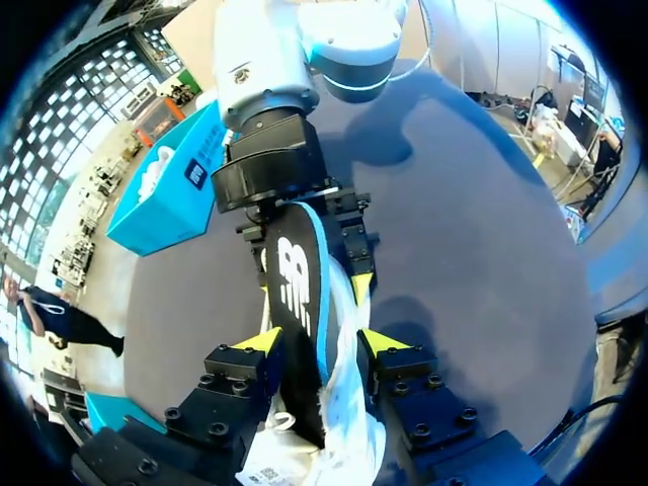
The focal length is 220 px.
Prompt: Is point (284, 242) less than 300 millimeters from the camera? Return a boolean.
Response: true

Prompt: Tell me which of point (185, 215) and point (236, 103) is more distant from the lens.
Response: point (185, 215)

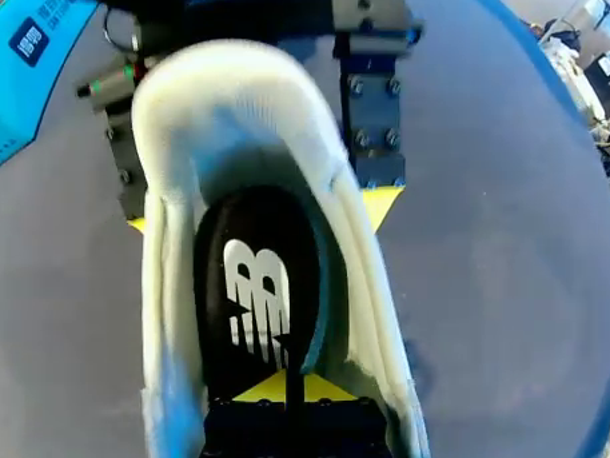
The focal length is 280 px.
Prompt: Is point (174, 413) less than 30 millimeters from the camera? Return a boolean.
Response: false

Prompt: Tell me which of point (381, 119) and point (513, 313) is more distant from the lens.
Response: point (513, 313)

